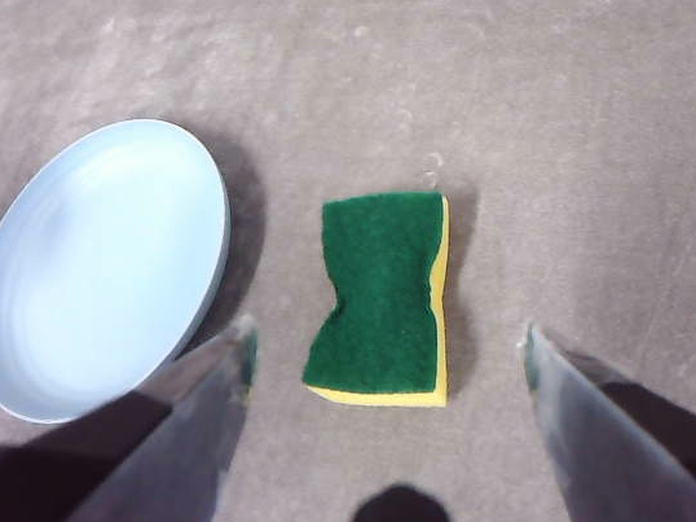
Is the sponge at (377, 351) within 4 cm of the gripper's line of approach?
Nope.
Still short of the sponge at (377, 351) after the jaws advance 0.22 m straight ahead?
Nope.
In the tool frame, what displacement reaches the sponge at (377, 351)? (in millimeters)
Left by 6 mm, then down by 78 mm, then forward by 111 mm.
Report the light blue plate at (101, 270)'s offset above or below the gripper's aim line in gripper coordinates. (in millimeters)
Down by 99 mm.
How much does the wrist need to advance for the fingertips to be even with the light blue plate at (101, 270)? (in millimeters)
242 mm.
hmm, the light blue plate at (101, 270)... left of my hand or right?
Left.
